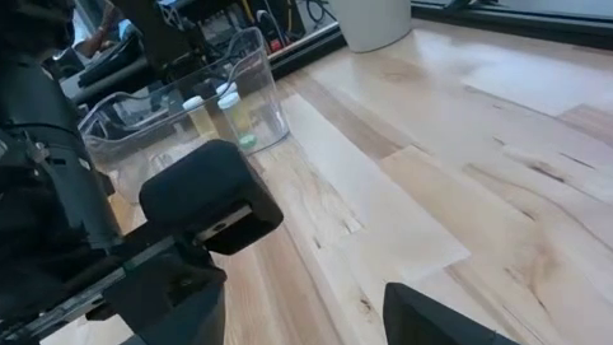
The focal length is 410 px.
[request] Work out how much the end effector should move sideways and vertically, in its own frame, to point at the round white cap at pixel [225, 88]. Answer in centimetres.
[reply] Left by 5.3 cm and up by 4.0 cm.
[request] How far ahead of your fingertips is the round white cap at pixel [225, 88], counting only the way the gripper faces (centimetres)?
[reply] 40.7 cm.
